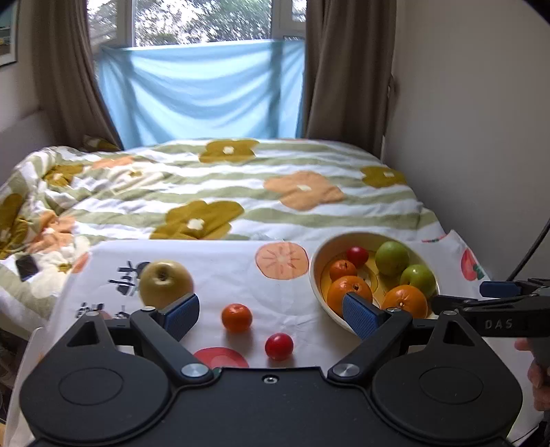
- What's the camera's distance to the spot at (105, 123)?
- around 1282 mm
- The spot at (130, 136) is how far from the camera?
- around 1435 mm
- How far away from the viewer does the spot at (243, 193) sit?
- around 885 mm
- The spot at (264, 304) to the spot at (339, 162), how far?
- around 963 mm
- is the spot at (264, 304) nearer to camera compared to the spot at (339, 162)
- yes
